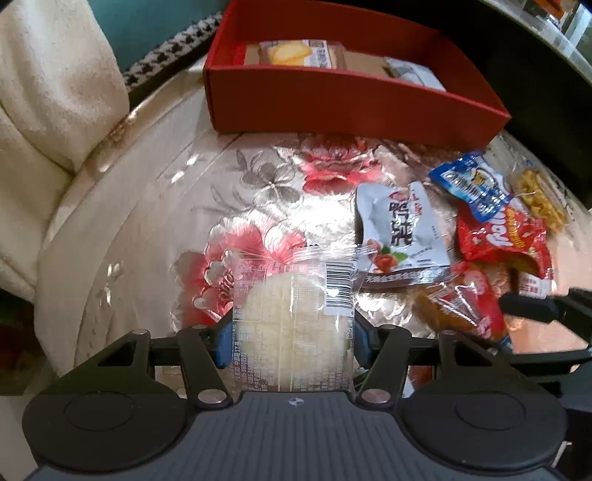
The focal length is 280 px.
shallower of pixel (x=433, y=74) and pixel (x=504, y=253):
pixel (x=504, y=253)
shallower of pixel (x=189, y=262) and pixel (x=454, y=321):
pixel (x=454, y=321)
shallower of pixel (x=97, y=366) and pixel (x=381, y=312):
pixel (x=97, y=366)
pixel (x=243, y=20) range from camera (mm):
257
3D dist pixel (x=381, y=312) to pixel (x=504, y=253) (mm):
118
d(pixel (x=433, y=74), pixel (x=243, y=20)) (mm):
261
